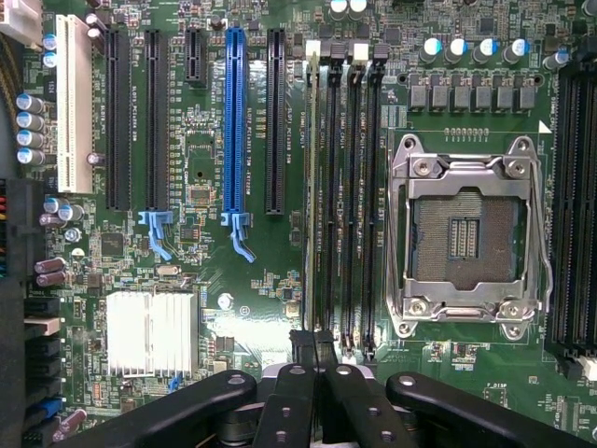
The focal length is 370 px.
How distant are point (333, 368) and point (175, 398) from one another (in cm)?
4.8

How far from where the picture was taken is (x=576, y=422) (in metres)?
0.188

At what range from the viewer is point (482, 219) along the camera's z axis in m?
0.182

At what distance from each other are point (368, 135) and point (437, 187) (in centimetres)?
4.2

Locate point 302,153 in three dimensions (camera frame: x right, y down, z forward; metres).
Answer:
(0.003, -0.038, 0.188)

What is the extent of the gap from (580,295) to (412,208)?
0.095m

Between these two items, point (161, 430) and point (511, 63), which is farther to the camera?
point (511, 63)

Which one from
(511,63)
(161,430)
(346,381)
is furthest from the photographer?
(511,63)

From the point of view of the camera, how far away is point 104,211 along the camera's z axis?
0.195 meters

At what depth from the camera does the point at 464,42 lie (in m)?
0.174

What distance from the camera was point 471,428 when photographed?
0.275 feet

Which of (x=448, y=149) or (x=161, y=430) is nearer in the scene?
(x=161, y=430)

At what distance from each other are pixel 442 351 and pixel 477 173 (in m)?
0.092

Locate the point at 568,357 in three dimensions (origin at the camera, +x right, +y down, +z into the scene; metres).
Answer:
(0.132, 0.063, 0.176)

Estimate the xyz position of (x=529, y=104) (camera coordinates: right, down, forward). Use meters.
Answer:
(0.112, -0.060, 0.176)

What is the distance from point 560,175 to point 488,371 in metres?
0.106

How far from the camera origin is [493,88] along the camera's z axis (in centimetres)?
17.9

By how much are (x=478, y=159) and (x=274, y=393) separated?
0.491 feet

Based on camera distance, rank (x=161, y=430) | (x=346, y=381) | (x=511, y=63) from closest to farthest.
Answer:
(x=161, y=430) < (x=346, y=381) < (x=511, y=63)

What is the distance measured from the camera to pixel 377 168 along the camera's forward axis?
0.606 ft

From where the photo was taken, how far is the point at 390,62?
18.4 cm

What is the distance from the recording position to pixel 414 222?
18.4 centimetres
